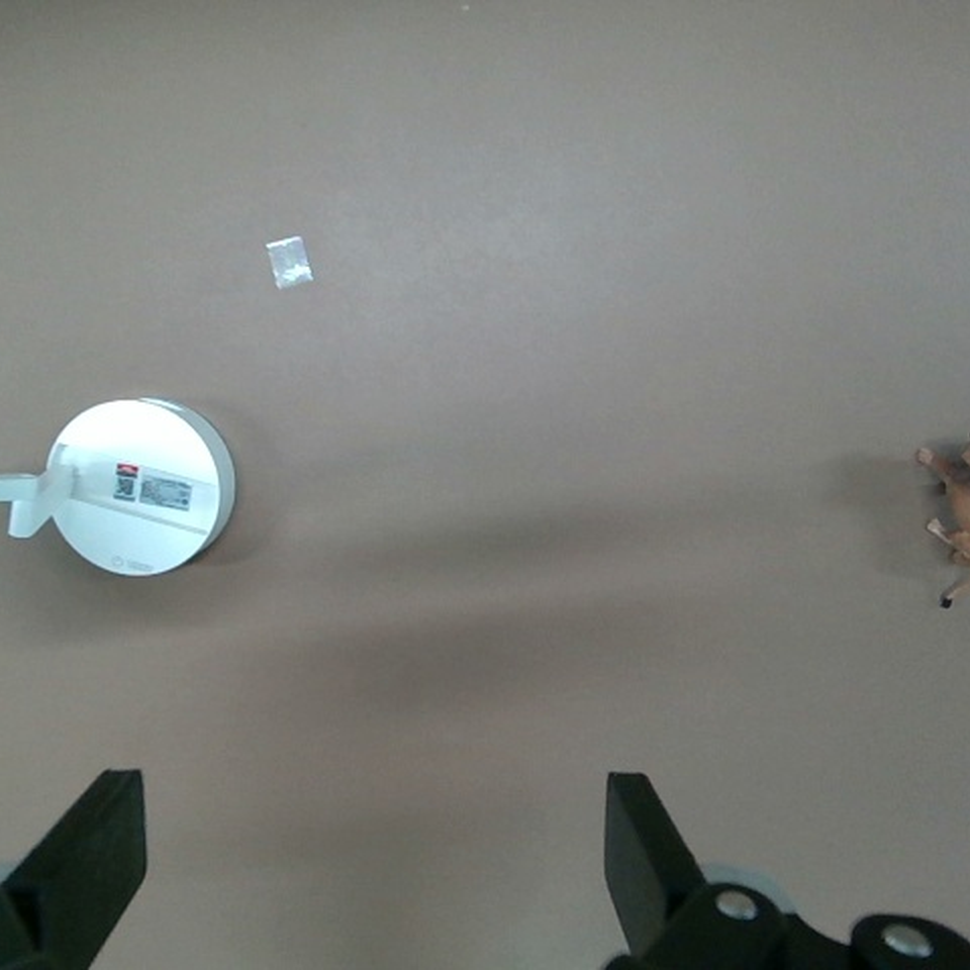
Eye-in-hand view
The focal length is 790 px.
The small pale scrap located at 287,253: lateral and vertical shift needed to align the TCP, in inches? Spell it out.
three inches to the left and seven inches up

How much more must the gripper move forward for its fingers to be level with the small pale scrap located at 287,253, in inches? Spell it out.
fifteen inches

